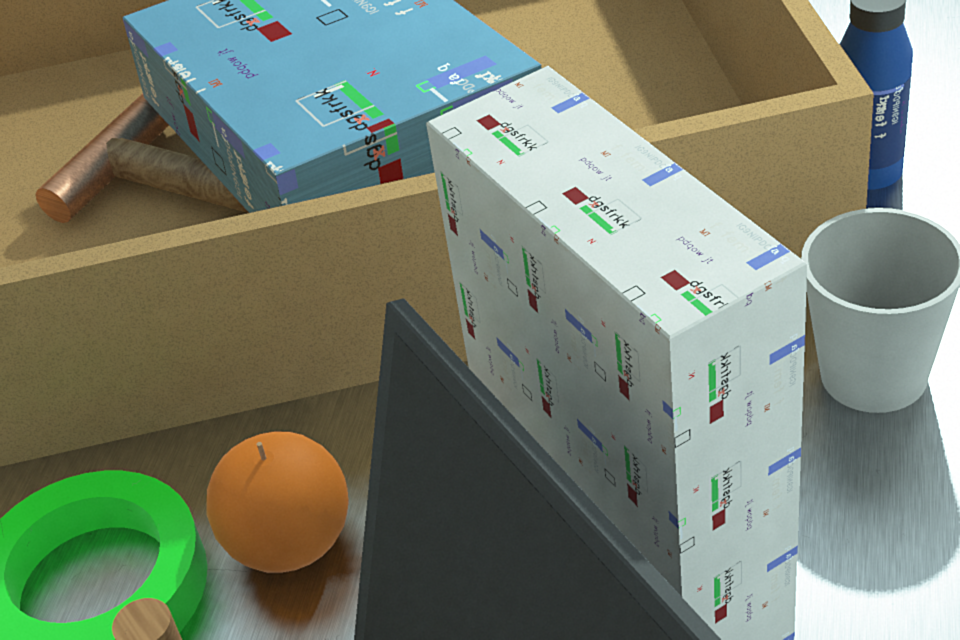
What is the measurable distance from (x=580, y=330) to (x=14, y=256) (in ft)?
1.639

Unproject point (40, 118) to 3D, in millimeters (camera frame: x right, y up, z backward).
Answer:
(-302, 138, -1069)

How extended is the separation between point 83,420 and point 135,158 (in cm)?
21.4

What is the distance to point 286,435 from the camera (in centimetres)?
74.6

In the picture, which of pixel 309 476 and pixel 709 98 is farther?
pixel 709 98

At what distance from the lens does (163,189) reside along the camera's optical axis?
38.47 inches

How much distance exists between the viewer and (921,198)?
0.905 meters

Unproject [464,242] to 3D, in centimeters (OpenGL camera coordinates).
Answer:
(-0.6, 3.2, -65.0)

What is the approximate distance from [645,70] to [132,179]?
13.37 inches

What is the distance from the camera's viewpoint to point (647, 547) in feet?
2.053

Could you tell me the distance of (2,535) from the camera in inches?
30.17

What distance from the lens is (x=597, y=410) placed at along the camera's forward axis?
1.987 ft

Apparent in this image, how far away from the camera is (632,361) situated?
555mm

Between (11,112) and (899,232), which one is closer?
(899,232)

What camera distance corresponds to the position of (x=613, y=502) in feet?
2.087

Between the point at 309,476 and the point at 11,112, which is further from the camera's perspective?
the point at 11,112

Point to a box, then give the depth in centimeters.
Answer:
(634,338), 54.5 centimeters

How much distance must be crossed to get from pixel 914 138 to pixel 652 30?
20.4 cm
